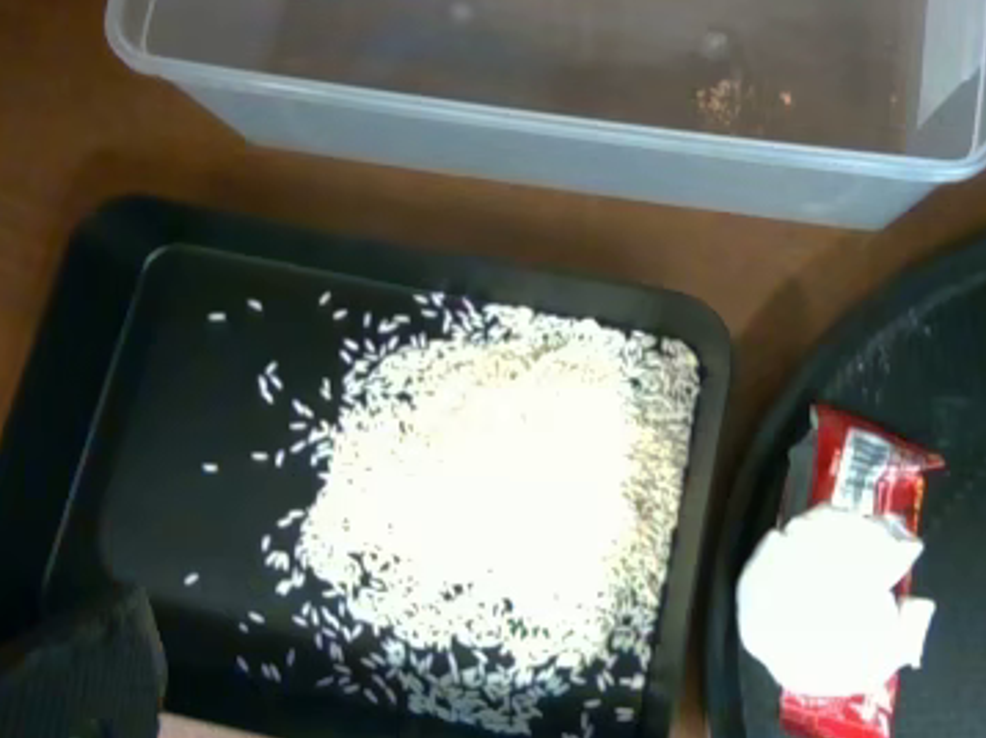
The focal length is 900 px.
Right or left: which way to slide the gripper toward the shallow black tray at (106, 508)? left
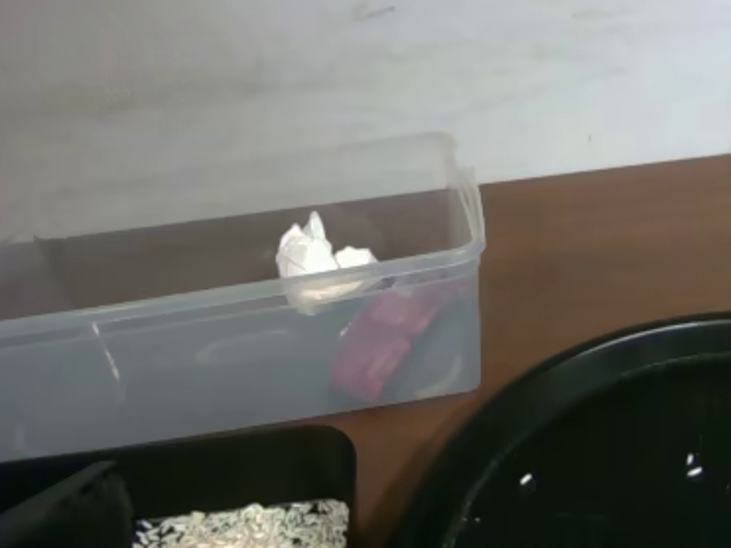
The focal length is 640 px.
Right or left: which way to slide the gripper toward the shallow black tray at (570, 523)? right
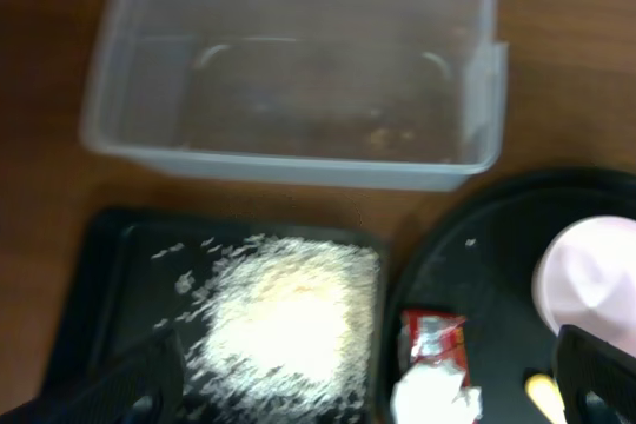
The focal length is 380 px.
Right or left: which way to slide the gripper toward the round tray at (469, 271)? right
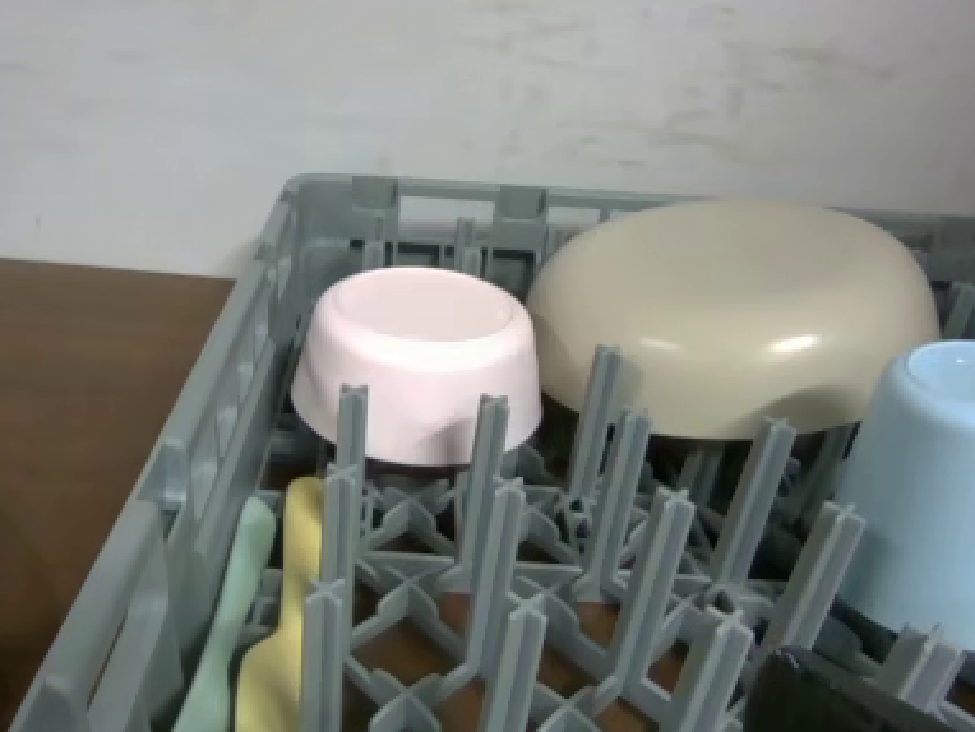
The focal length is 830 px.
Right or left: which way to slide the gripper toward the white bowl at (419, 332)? right
